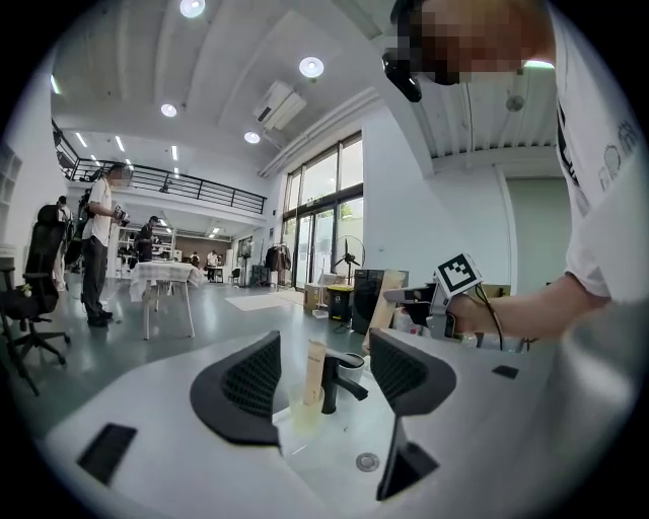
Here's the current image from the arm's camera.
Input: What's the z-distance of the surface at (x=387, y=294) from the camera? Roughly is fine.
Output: 0.3 metres.
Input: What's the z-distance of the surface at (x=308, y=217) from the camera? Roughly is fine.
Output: 4.4 metres.
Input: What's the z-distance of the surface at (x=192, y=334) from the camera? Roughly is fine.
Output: 1.2 metres.
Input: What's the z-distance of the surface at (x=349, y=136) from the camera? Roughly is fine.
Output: 3.5 metres.
